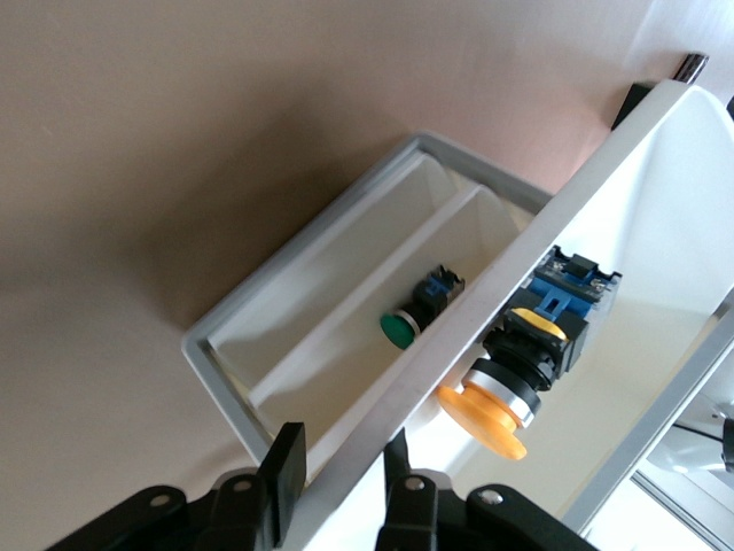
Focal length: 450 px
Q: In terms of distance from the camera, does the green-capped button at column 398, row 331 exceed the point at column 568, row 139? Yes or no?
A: no
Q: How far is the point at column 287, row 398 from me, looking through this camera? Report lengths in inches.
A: About 13.0 inches.
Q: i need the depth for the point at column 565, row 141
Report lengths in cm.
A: Depth: 63.4 centimetres.
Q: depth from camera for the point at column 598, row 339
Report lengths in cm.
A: That's 35.5 centimetres.
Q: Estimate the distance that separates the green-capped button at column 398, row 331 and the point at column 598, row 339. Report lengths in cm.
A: About 16.0 centimetres.
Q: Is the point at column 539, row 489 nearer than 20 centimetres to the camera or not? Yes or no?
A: no
